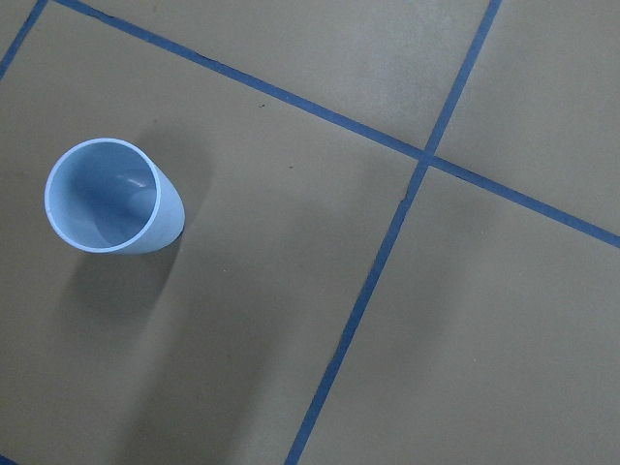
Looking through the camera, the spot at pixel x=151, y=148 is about 16 inches away.
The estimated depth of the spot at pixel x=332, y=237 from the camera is 16 inches.
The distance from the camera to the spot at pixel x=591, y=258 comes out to 16 inches.
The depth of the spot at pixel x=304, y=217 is 16 inches.
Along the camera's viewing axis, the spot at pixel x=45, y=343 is 15 inches out.
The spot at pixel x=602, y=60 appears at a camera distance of 17 inches.
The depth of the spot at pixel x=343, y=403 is 15 inches.
